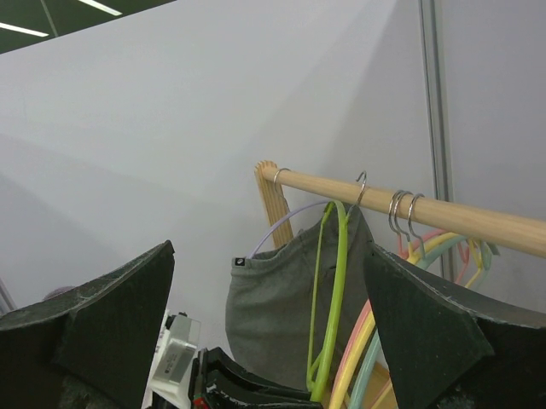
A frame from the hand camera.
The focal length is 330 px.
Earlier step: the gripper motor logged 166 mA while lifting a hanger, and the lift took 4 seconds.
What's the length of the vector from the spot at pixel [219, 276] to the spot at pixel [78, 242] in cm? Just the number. 38.3
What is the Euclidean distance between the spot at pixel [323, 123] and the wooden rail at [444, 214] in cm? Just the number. 46.4
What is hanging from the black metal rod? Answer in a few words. The rod is wooden; hangers hang from it.
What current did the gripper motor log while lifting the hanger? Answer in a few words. 166 mA
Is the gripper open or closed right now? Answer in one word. Open
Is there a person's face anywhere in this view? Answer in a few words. No, no face is visible.
